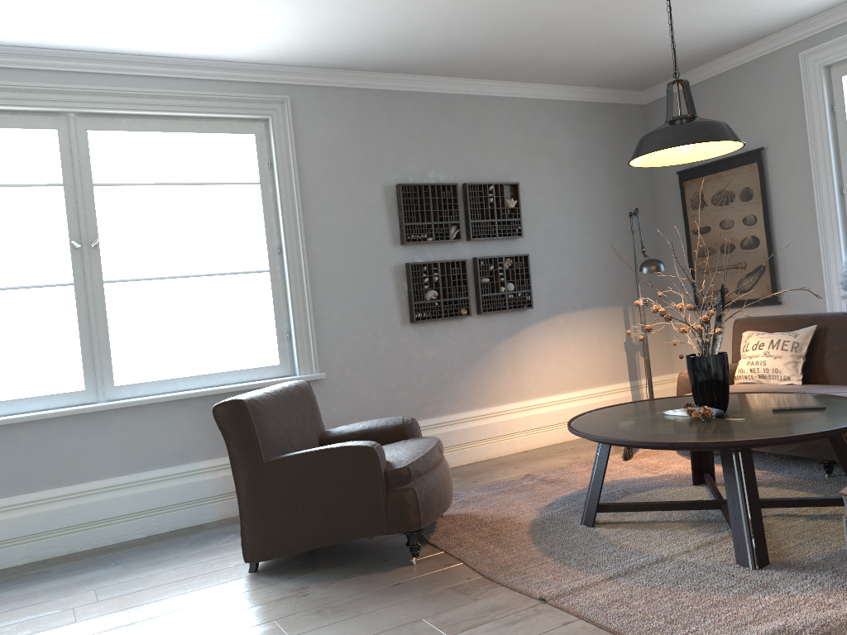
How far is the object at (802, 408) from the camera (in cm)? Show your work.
Edges: (771, 409), (825, 408)
Real size ≈ 23.4 cm
Size in the image = √((825 - 771)² + (409 - 408)²) = 54 px
Focal length ≈ 730 px
Distance = focal length × real size / size in the image = 730 × 23.4 / 54 = 316.3 cm
